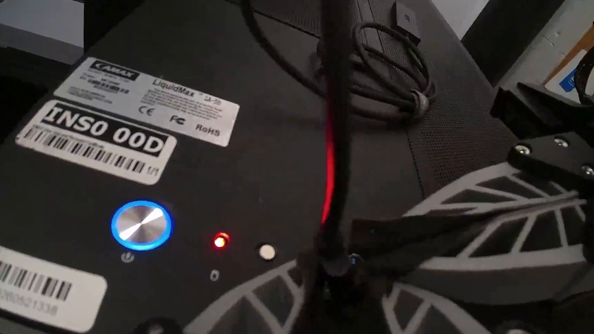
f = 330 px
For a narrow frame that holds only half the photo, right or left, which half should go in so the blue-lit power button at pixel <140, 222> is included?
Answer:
left
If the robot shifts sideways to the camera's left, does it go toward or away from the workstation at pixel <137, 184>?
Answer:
toward
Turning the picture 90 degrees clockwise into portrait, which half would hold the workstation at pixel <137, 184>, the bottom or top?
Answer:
top
